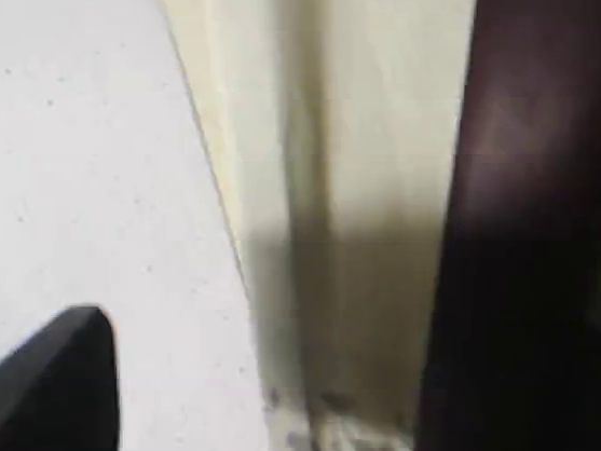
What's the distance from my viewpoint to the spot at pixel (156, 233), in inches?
7.9 inches

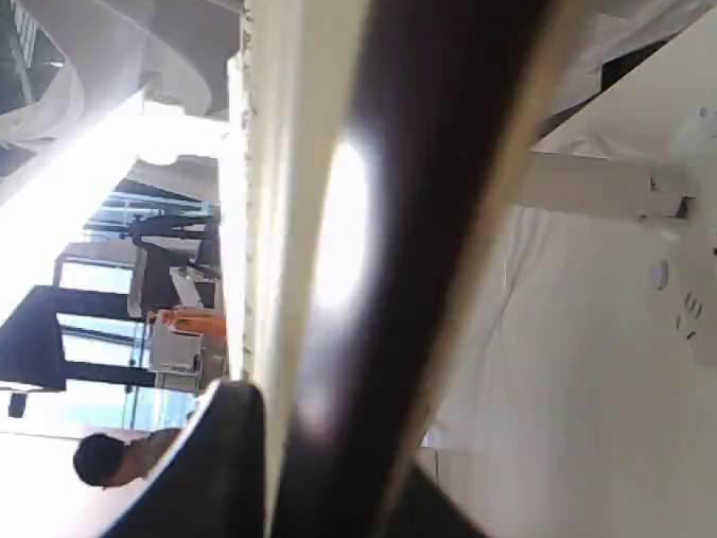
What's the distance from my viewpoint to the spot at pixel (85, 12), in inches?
88.7 inches

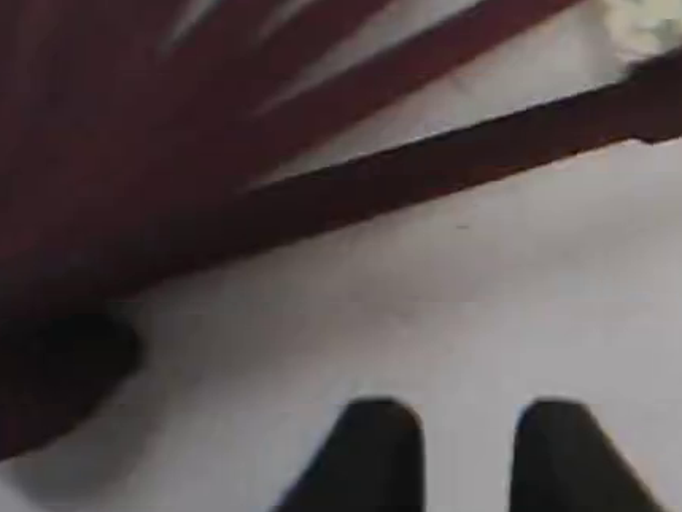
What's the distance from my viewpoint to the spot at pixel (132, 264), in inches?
9.0 inches

